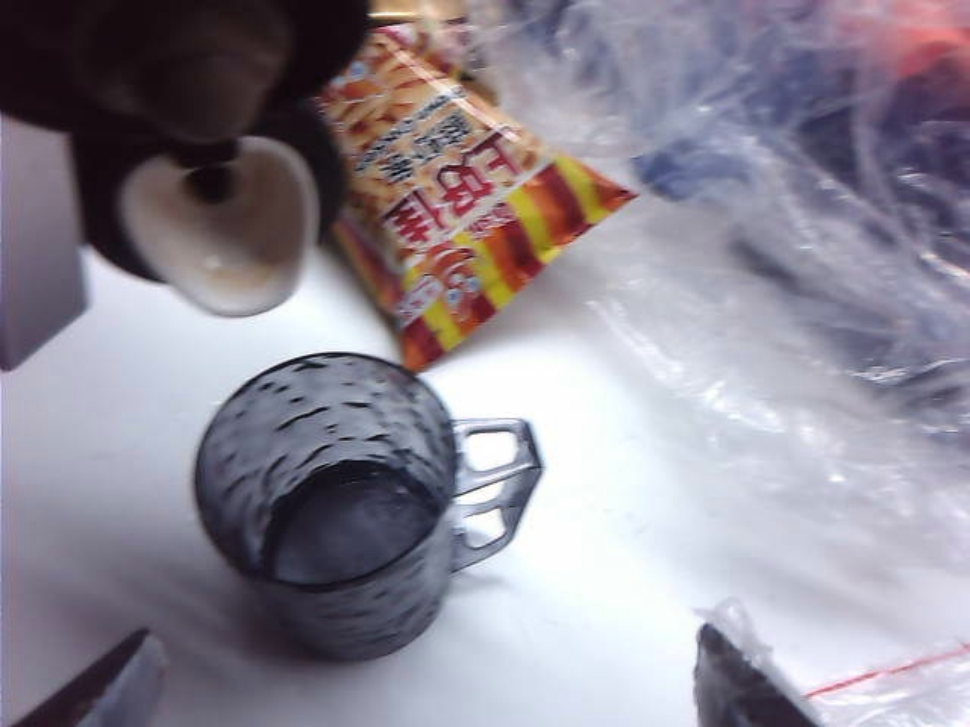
<question>If the photo were read like a map with north at the top, which of the snack packet @ 463,205 or the handle would be further south? Format: JSON</question>
<answer>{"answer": "the handle"}</answer>
<question>Suppose the cup gets nudged to the left in the picture; would it end up more centred? Format: JSON</question>
<answer>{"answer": "no"}</answer>
<question>Explaining to a person looking back at the camera: is the cup on their right or left relative to the handle? Format: JSON</question>
<answer>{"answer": "right"}</answer>
<question>Printing this photo line by line beginning at the top, would the snack packet @ 463,205 start printing later than the cup? Format: JSON</question>
<answer>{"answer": "no"}</answer>
